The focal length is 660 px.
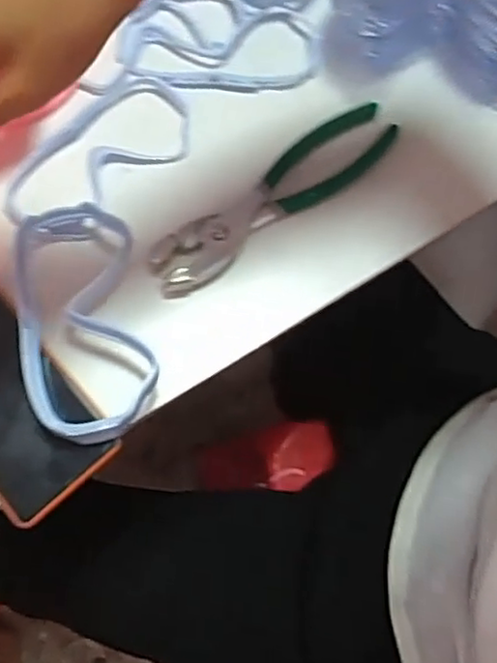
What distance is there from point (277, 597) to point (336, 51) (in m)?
0.464

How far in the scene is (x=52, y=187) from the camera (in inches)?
17.37

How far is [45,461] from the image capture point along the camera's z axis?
1.290 feet

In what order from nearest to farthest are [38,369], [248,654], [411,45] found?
[38,369], [411,45], [248,654]

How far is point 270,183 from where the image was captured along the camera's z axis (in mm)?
455

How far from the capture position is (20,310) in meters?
0.395

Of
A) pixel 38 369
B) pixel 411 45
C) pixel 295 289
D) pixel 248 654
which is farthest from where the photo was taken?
pixel 248 654

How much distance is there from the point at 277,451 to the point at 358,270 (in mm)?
324

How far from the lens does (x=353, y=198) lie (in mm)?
467

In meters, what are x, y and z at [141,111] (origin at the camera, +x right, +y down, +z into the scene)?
(-0.078, -0.161, 0.470)

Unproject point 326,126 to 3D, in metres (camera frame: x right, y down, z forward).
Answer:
(0.054, -0.147, 0.476)

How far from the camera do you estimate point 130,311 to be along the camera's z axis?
420 mm

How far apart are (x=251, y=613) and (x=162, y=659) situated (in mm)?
91

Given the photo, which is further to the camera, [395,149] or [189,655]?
[189,655]

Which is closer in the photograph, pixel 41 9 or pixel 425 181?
pixel 41 9

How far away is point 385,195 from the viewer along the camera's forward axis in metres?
0.472

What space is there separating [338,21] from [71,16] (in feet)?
0.919

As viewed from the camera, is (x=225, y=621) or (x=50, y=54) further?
(x=225, y=621)

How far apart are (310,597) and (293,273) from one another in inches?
12.87

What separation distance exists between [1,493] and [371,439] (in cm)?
40.7

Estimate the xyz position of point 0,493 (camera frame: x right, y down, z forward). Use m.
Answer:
(-0.147, 0.095, 0.381)

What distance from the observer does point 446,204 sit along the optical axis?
18.69 inches

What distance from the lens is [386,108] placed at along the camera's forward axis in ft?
1.591
